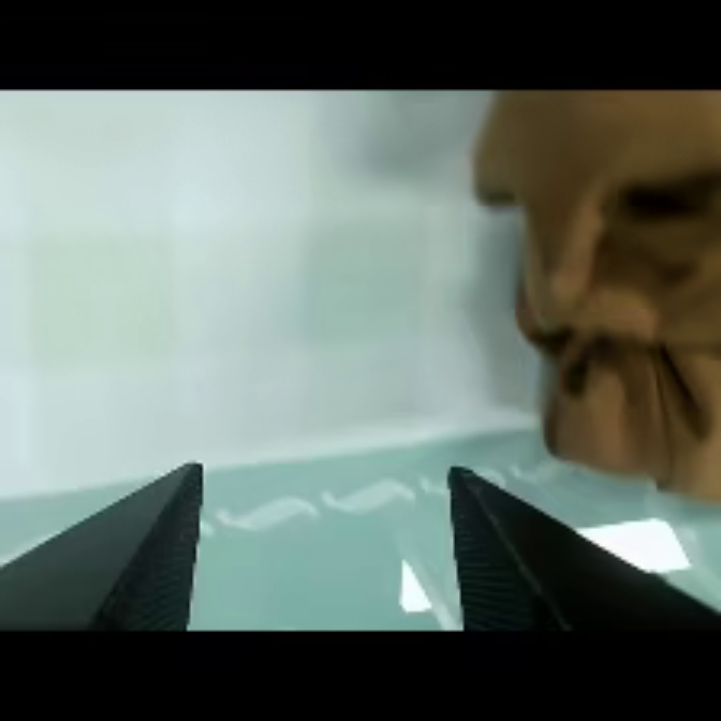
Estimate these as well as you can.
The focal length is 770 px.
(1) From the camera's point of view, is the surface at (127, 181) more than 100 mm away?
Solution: yes
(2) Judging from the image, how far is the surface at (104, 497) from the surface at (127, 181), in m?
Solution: 0.09 m
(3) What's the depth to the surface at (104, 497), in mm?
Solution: 232 mm
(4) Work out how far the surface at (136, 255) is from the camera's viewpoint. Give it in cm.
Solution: 22 cm
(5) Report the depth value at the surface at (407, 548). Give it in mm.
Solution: 272 mm
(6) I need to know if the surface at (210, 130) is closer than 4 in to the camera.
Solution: no
